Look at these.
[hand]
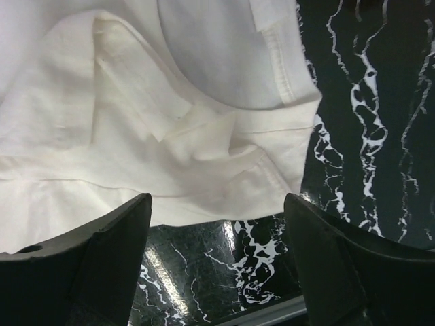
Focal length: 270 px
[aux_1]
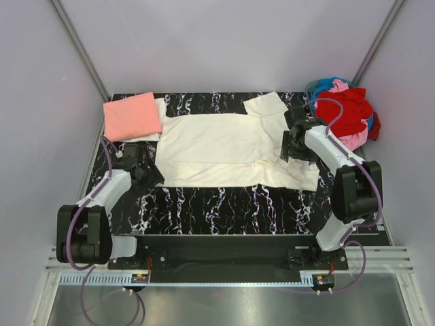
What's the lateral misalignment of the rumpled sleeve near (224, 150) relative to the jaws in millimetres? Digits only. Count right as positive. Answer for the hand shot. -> 6
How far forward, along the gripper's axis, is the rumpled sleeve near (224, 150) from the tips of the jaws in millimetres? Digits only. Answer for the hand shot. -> 73
